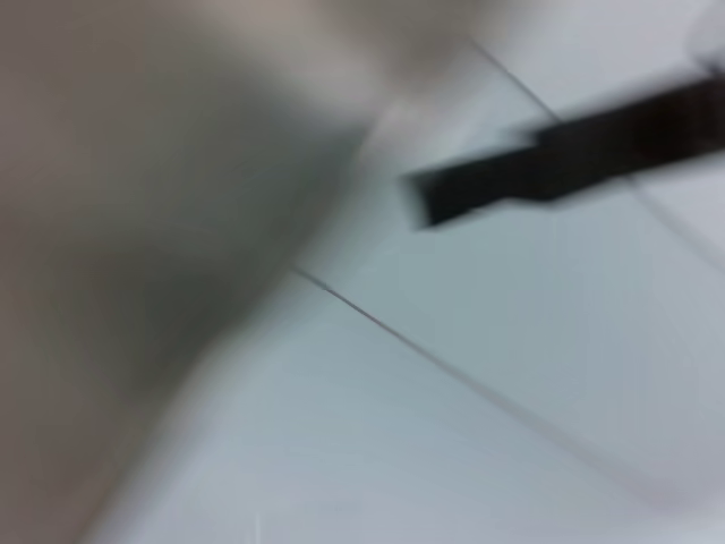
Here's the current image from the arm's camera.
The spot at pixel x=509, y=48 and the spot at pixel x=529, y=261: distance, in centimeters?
25.3 centimetres
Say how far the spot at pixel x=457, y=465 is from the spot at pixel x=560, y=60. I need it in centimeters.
47.1 centimetres
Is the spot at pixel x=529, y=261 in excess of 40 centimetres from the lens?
yes
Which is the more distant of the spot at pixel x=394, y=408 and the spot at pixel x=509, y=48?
the spot at pixel x=509, y=48
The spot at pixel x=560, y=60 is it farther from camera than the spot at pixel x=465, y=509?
yes
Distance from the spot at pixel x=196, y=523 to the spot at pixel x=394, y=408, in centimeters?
16.7 centimetres
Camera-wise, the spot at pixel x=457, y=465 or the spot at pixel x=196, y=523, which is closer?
the spot at pixel x=196, y=523
